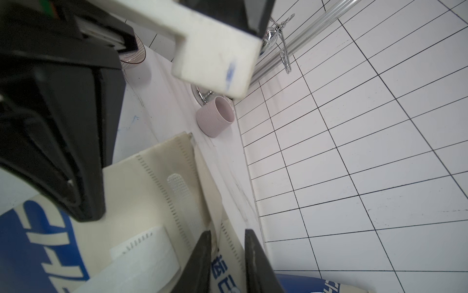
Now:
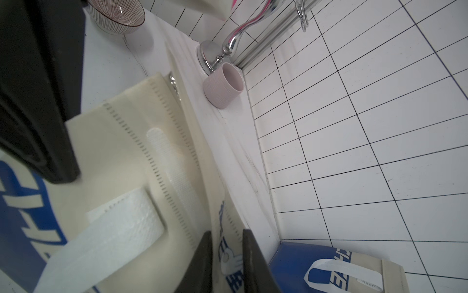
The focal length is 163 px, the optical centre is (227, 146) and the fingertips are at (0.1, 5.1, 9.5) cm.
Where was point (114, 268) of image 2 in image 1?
out of view
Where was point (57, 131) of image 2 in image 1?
[96, 176]
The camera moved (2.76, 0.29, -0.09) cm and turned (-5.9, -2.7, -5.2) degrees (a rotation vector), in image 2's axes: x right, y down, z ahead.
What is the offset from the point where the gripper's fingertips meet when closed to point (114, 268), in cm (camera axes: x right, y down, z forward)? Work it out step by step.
Match in image 1: out of view, so can't triangulate
Estimated depth ≈ 9.8 cm
Right of the camera ≈ -6.8 cm
Down from the camera ≈ 6.9 cm
From the fingertips = (right, down, depth) - fingertips = (-6.8, 6.9, 9.8) - (0.1, 5.1, 9.5) = (-6.9, 1.8, 0.3) cm
If I closed now, would that point be between the fingertips? no
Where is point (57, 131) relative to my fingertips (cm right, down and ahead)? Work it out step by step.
Match in image 1: (96, 176)
Lens distortion: small
With the camera's turn undone = (96, 176) rotated by (5.9, 2.7, 5.2) degrees = (108, 147)
Shift in x = 108 - 57 = 51 px
Pixels from centre = 108 - 227 = -119 px
Depth = (focal length · move right - pixels from centre · move ahead) / shift = (163 · 2.76 - (-119) · (-0.09)) / 51 = (449.88 - 10.71) / 51 = 439.17 / 51 = 8.6 cm
Right of the camera = (x - centre x) · depth / focal length = (57 - 227) · 8.6 / 163 = -9.0 cm
Down from the camera = (y - centre y) · depth / focal length = (131 - 146) · 8.6 / 163 = -0.8 cm
From the fingertips = (right, down, depth) - fingertips = (-9.0, -0.8, 8.6) - (0.1, 5.1, 9.5) = (-9.1, -5.9, -0.9) cm
If I closed now, would that point be between the fingertips? no
